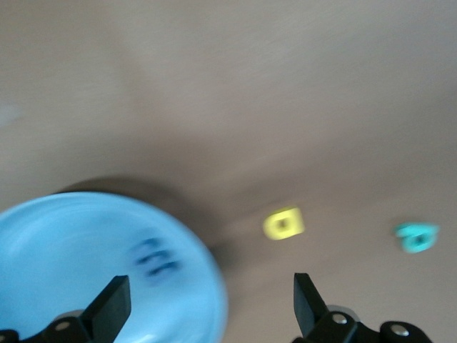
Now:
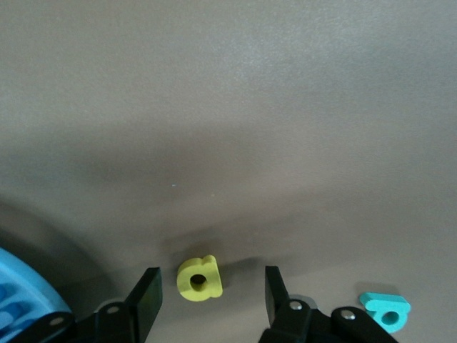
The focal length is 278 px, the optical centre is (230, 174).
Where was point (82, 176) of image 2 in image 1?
[198, 158]
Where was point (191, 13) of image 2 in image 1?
[266, 38]
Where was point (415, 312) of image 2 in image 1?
[439, 235]
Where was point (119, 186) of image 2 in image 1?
[223, 162]
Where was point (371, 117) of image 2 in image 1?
[394, 93]
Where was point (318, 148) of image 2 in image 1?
[358, 120]
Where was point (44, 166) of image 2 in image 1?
[173, 154]
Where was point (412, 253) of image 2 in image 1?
[432, 189]
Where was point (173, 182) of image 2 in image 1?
[260, 155]
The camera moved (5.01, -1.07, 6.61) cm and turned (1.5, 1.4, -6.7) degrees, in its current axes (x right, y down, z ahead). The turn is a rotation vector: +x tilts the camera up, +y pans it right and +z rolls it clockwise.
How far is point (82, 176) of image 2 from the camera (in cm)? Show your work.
Match in image 1: (198, 158)
Lens distortion: small
With the camera's turn undone = (198, 158) rotated by (-1.5, -1.4, 6.7) degrees = (193, 161)
Parallax in x = 193 - 82 = 111 px
Pixels from centre = 193 - 230 = -37 px
Depth = (focal length * move right - pixels from centre * move ahead) / parallax = (278 * 5.01 - (-37) * 6.61) / 111 = (1392.78 - (-244.57)) / 111 = 1637.35 / 111 = 14.8 cm
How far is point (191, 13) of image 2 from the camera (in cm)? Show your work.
Match in image 1: (266, 38)
Lens distortion: small
With the camera's turn undone = (266, 38) rotated by (-1.5, -1.4, 6.7) degrees = (274, 52)
Parallax in x = 274 - 191 = 83 px
Pixels from centre = 274 - 230 = 44 px
Depth = (focal length * move right - pixels from centre * move ahead) / parallax = (278 * 5.01 - 44 * 6.61) / 83 = (1392.78 - 290.84) / 83 = 1101.94 / 83 = 13.3 cm
